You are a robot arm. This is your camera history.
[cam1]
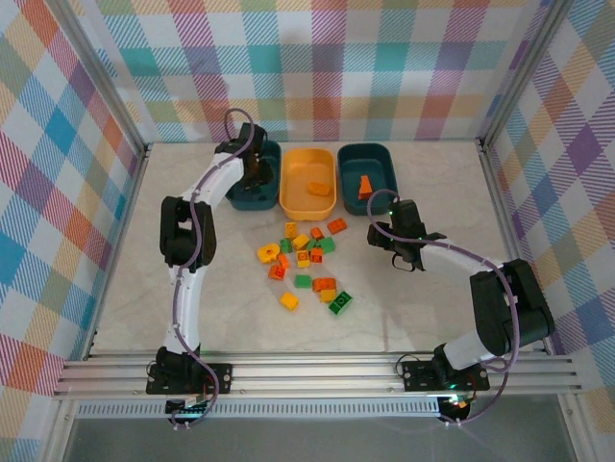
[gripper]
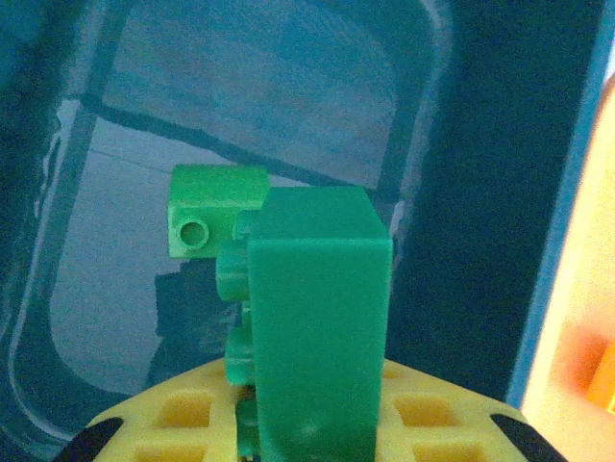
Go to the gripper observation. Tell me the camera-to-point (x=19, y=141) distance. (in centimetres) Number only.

12.6

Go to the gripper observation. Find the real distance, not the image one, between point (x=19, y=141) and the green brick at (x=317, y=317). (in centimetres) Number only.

13.0

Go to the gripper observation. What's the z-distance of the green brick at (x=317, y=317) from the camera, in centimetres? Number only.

5.0

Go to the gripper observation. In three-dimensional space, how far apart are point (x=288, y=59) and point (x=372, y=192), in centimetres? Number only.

6.1

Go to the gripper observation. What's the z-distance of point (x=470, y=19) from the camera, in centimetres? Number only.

15.3

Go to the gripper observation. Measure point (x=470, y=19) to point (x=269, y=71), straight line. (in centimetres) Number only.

8.6

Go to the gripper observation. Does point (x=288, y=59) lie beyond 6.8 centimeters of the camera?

yes

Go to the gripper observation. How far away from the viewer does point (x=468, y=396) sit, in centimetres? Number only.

6.7

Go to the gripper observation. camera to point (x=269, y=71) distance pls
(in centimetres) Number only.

14.3

